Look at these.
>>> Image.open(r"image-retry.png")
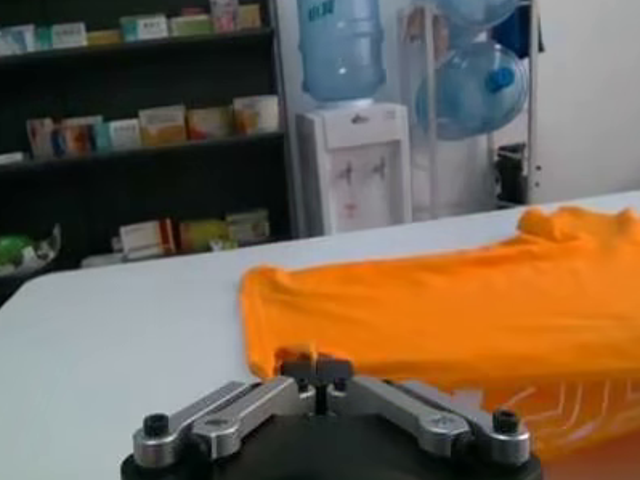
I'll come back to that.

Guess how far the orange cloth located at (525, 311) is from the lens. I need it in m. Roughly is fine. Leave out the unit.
0.5
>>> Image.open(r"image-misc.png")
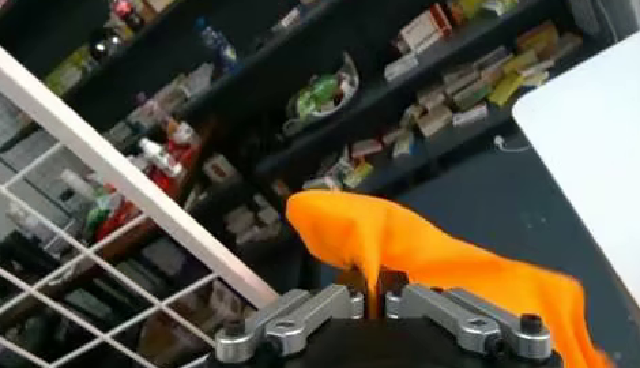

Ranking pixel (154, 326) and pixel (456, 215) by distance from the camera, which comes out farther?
pixel (154, 326)
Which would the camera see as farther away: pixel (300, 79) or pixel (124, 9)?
pixel (300, 79)
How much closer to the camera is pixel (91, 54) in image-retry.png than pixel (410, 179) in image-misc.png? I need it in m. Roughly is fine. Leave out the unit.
0.4
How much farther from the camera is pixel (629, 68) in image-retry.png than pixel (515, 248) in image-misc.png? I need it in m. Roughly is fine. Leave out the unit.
0.7
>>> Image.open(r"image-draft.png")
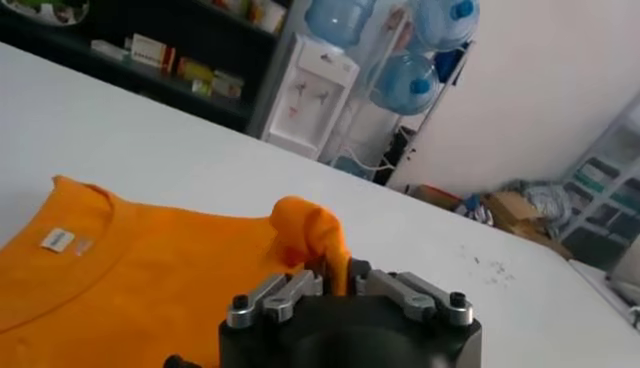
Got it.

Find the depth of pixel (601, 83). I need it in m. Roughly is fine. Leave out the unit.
1.9
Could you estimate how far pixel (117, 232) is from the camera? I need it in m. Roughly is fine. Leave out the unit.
0.3
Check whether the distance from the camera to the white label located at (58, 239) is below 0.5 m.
Yep
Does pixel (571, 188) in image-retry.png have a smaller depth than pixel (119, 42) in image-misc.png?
Nope
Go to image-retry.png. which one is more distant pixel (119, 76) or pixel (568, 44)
pixel (568, 44)
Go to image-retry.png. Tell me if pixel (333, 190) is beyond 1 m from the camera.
Yep
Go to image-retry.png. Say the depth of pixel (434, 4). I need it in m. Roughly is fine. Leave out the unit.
1.6
